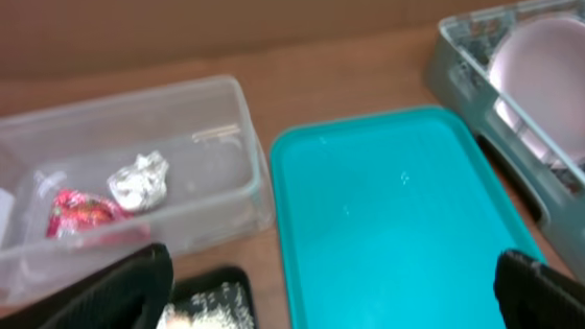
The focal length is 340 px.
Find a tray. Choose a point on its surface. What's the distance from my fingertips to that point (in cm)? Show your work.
Where the fingertips would meet: at (331, 261), depth ~ 9.5 cm
Tray: at (400, 222), depth ~ 44.0 cm
Ahead = object depth - fingertip depth = 44.0 - 9.5 = 34.5 cm
Right of the fingertips ~ 8.6 cm
Down from the fingertips ~ 7.1 cm
Straight-line distance = sqrt(ahead**2 + right**2 + down**2) = sqrt(34.5**2 + 8.6**2 + 7.1**2) = 36.3 cm
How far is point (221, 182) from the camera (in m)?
0.470
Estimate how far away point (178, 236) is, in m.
0.403
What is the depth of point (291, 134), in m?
0.510
